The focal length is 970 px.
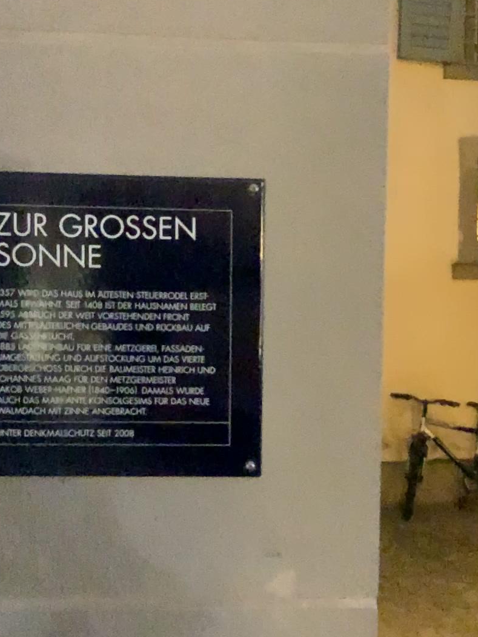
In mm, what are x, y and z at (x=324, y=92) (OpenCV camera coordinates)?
(79, -208, 902)

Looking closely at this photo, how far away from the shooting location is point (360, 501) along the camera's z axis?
892 mm

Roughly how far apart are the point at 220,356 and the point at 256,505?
0.15m

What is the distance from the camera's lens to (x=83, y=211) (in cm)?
91

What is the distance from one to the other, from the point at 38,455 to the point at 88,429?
0.05m

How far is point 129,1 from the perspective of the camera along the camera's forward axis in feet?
2.97

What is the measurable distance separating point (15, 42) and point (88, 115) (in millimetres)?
91

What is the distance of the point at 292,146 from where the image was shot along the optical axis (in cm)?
90

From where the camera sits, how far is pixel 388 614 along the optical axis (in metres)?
4.85

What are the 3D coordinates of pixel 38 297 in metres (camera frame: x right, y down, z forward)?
(-0.18, -0.02, 0.91)

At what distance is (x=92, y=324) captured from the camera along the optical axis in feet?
2.98

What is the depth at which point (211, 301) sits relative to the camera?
0.91 m

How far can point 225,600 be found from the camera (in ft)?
3.00

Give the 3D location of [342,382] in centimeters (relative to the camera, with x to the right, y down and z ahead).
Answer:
(10, 6, 91)

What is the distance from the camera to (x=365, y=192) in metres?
0.90
